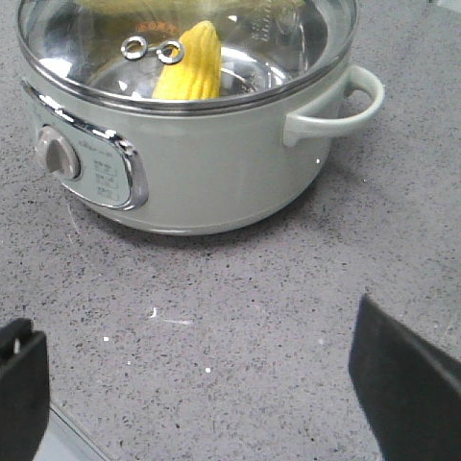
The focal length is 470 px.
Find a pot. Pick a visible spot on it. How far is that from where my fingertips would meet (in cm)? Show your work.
Where the fingertips would meet: at (199, 349), depth ≈ 11.7 cm
Pot: at (181, 167), depth ≈ 29.9 cm
Forward = object depth − fingertip depth = 29.9 − 11.7 = 18.2 cm
Right of the fingertips ≈ -0.7 cm
Down from the fingertips ≈ -6.5 cm
Straight-line distance = √(forward² + right² + down²) = √(18.2² + (-0.7)² + (-6.5)²) = 19.3 cm
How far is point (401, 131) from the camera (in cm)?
45.8
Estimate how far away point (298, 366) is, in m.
0.314
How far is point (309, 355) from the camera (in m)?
0.318
